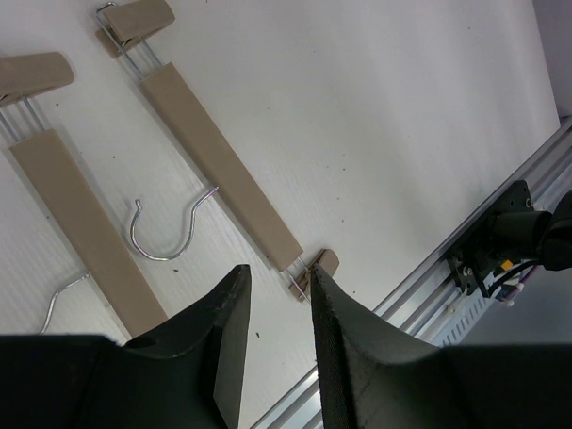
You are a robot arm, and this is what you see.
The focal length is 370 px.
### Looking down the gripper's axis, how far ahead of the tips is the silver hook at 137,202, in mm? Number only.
104

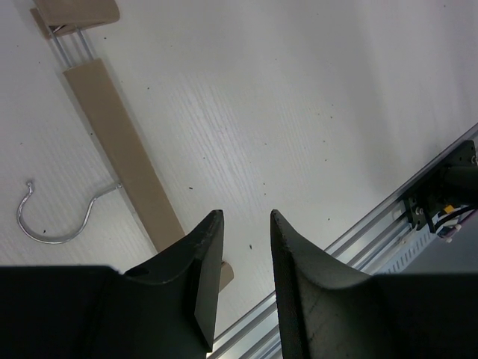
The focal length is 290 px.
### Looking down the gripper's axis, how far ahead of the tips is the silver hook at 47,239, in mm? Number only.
26

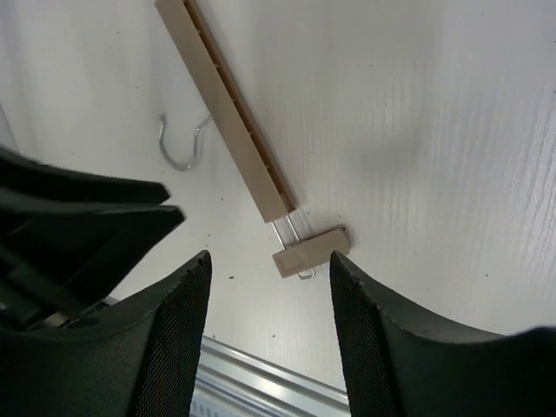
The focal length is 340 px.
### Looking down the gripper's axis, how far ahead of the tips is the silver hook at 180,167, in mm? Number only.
148

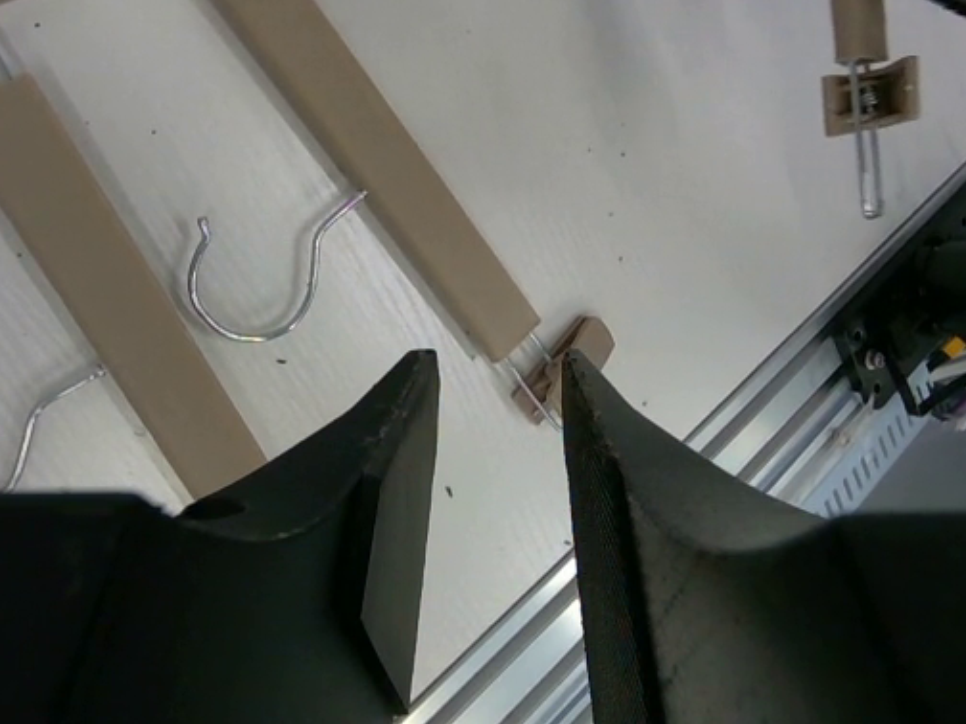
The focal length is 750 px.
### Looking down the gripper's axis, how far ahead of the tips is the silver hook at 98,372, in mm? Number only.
55

